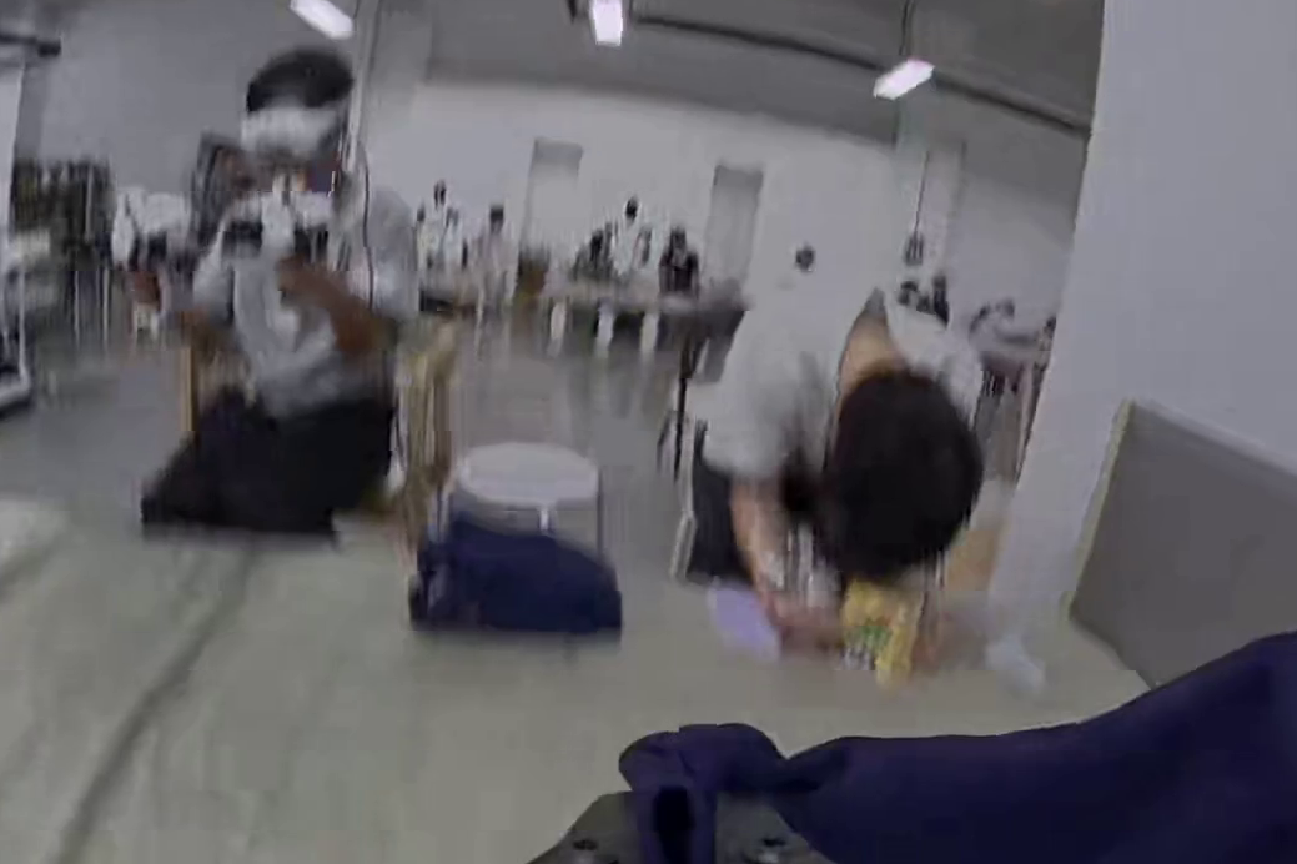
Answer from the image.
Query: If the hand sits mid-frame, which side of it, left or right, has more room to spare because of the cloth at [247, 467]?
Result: right
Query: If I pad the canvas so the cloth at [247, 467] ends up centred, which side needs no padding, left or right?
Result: right
